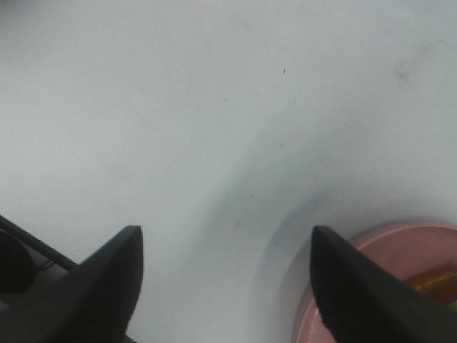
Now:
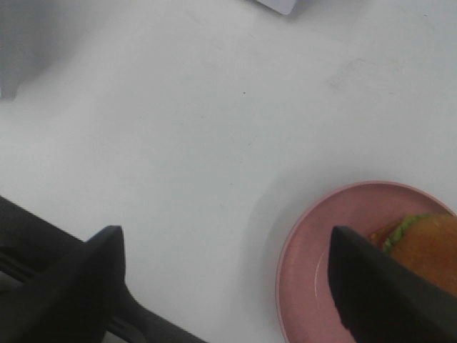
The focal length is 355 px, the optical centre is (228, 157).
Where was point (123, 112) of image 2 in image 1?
[123, 87]
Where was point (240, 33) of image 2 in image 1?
out of view
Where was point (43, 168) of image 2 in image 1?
[9, 151]
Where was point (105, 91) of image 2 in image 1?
[101, 53]
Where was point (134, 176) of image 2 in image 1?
[131, 177]
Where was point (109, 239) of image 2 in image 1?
on the gripper
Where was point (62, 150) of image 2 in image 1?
[37, 129]
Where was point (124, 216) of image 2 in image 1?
[113, 227]
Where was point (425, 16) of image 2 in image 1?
out of view
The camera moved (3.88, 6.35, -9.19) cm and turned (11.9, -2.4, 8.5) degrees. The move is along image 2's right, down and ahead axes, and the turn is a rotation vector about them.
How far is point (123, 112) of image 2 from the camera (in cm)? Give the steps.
Same point in image 1: (123, 87)
Lens distortion: small
With the camera's turn undone = (123, 87) rotated by (-11.9, 2.4, -8.5) degrees = (137, 176)
Parallax in y = 176 - 112 = 64 px
Pixels from centre = 176 - 157 = 19 px
Depth = (focal length · move down - pixels from centre · move ahead) / parallax = (355 · 6.35 - 19 · (-9.19)) / 64 = (2254.25 - (-174.61)) / 64 = 2428.86 / 64 = 38.0 cm
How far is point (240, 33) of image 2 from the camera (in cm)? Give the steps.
Same point in image 1: out of view, so can't triangulate
Depth by eye ≈ 41.8 cm
